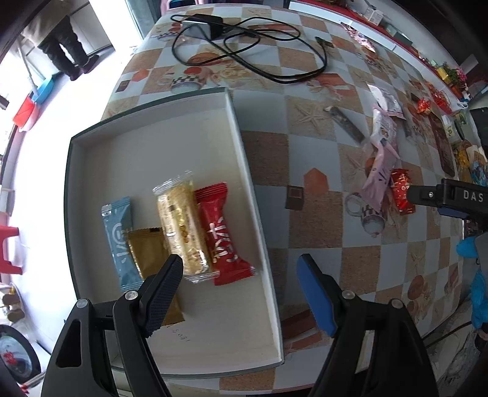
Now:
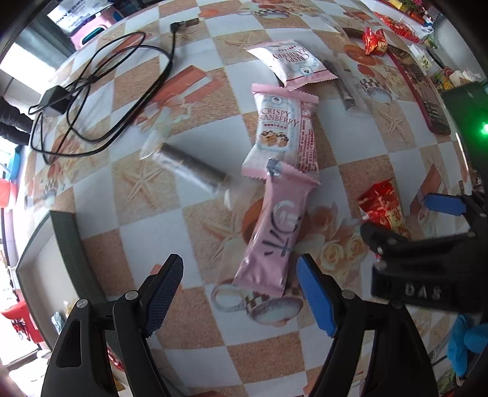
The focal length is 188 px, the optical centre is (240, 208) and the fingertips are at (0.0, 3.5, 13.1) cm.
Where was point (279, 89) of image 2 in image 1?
[384, 112]
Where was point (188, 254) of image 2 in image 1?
[337, 168]
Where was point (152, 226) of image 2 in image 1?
[316, 144]
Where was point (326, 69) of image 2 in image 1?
[402, 113]
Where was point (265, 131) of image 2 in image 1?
[381, 127]
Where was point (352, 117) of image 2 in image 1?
[408, 141]
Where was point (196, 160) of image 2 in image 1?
[352, 123]
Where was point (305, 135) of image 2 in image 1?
[394, 138]
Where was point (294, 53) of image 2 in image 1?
[390, 98]
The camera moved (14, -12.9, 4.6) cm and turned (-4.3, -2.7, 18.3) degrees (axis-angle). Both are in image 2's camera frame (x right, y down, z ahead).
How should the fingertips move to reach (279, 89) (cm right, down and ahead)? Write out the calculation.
Same point in image 1: (384, 112)
Lens distortion: too large to triangulate
Estimated depth: about 12.7 cm
Right of the camera: about 3.2 cm
Down from the camera: about -9.5 cm
From the fingertips = (right, down, depth) - fingertips = (3.2, -9.5, 12.7) - (0.0, 3.5, 13.1) = (3.2, -13.0, -0.4) cm
Is that point where the fingertips would close? no
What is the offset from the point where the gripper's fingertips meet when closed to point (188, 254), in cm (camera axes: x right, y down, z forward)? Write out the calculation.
Same point in image 1: (337, 168)
Lens distortion: too large to triangulate
Estimated depth: about 13.8 cm
Right of the camera: about -4.0 cm
Down from the camera: about 3.6 cm
From the fingertips = (right, down, depth) - fingertips = (-4.0, 3.6, 13.8) - (0.0, 3.5, 13.1) = (-4.0, 0.1, 0.7) cm
Is that point where the fingertips would close? maybe
